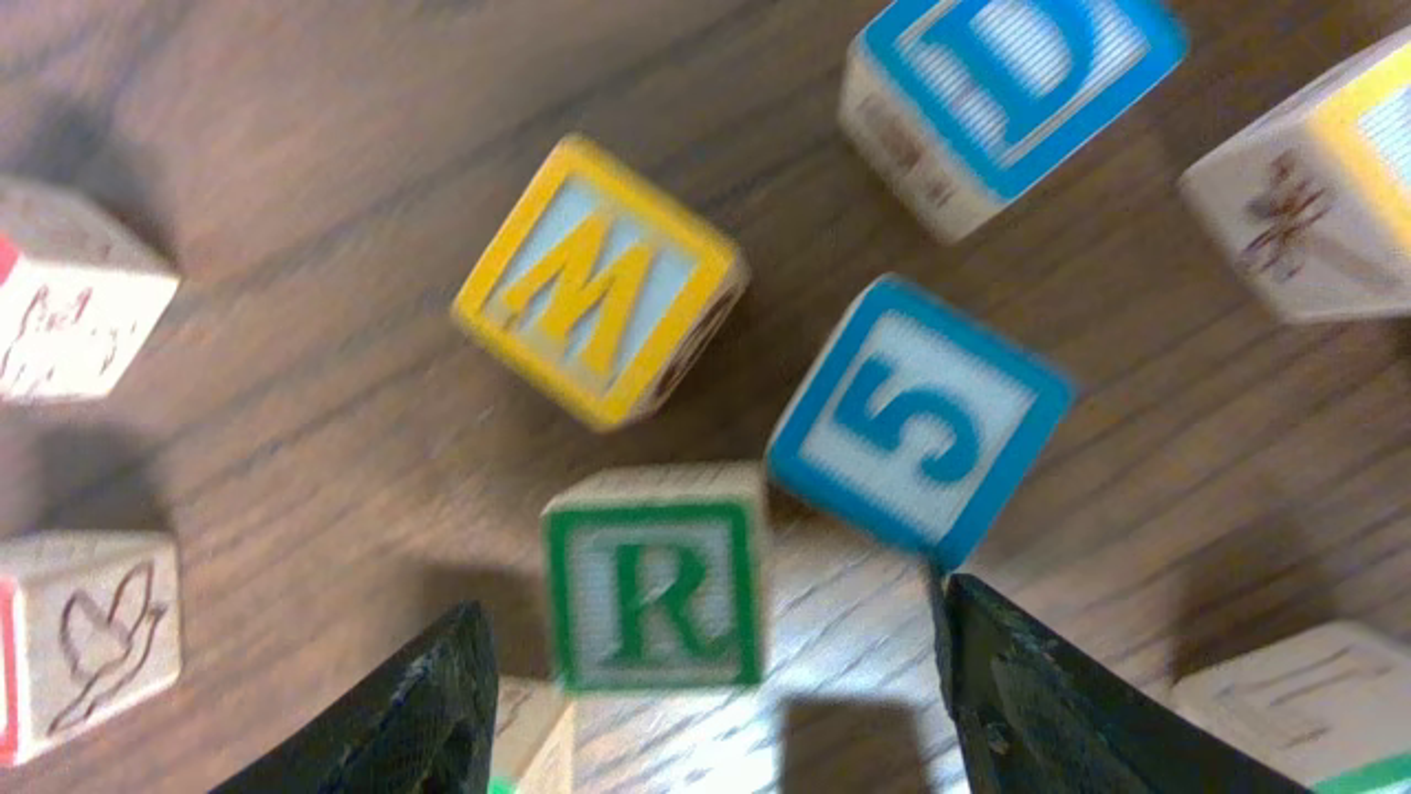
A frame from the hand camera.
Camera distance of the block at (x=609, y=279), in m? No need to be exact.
0.10 m

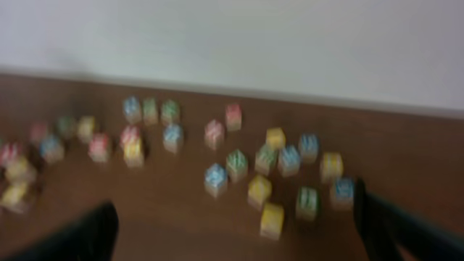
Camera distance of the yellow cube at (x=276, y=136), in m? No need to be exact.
0.47 m

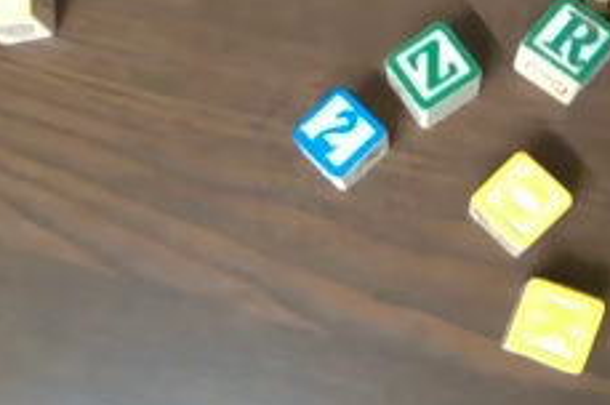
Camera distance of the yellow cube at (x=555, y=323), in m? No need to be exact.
0.34 m

